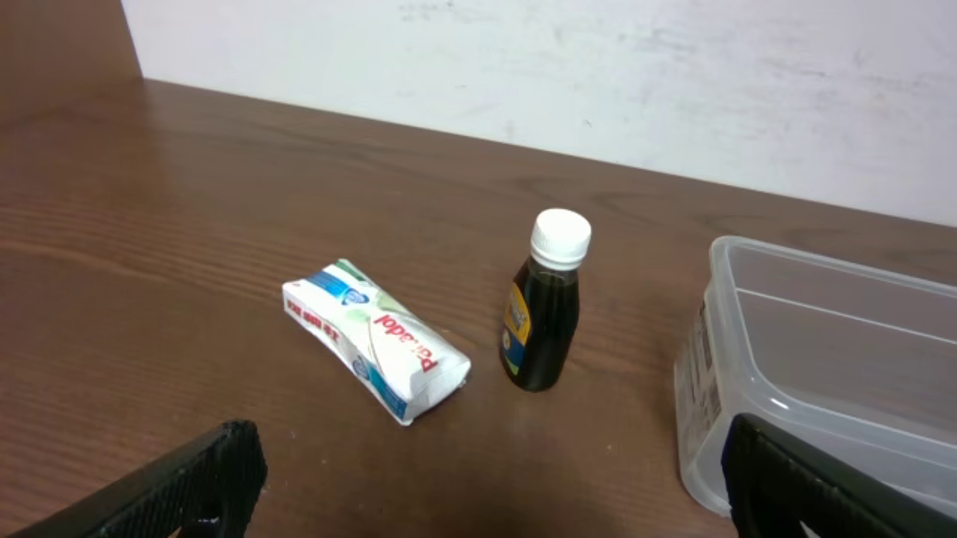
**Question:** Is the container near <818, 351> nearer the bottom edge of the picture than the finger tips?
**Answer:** no

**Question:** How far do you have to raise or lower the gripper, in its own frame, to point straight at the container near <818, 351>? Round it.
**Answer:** down by 11 cm

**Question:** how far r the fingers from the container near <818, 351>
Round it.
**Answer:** 30 cm

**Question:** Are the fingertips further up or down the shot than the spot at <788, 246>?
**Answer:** down

